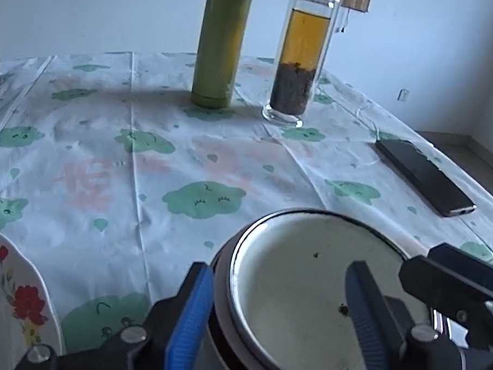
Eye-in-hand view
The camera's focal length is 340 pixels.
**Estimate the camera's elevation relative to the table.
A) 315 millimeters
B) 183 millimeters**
B)

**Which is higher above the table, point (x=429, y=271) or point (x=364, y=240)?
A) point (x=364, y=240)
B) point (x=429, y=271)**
B)

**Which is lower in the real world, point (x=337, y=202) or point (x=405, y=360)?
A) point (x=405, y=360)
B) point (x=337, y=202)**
B)

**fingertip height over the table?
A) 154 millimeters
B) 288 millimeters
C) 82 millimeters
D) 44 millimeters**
C)

